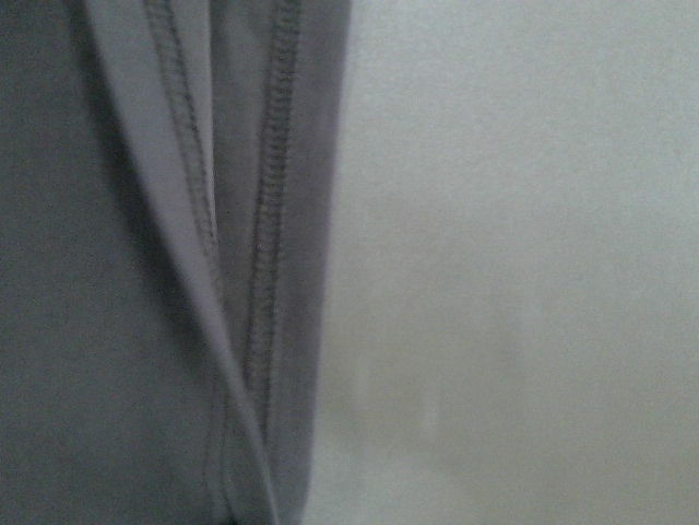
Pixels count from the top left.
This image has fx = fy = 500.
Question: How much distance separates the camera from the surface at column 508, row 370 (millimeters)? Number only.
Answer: 159

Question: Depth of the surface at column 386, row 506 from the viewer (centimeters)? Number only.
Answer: 15.5

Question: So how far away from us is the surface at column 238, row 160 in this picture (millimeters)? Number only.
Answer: 139

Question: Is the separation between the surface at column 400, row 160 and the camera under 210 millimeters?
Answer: Yes.

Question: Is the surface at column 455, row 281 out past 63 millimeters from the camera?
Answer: Yes.

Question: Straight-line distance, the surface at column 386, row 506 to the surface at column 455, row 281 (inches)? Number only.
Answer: 2.8

